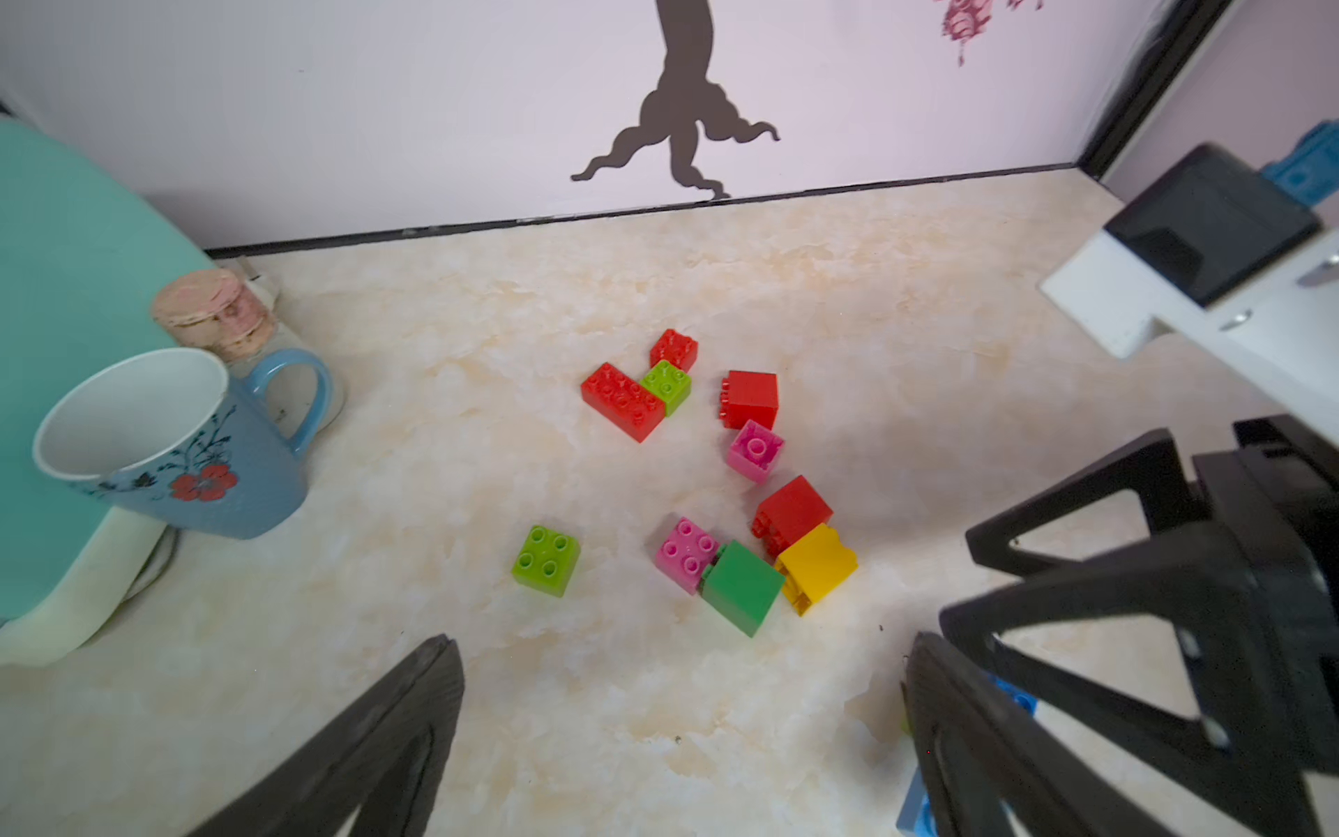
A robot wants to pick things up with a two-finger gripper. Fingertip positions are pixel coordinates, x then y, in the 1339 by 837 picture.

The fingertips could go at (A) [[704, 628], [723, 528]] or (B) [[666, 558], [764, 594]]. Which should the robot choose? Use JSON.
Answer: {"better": "A", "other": "too_narrow"}

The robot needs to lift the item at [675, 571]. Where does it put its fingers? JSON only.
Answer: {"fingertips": [[667, 526], [769, 634]]}

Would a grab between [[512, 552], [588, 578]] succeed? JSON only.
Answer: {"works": true}

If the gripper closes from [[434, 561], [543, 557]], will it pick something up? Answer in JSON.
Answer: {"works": false, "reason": "finger_hits_object"}

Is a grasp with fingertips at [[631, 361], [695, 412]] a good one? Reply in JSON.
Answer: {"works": true}

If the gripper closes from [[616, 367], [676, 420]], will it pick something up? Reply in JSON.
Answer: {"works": true}

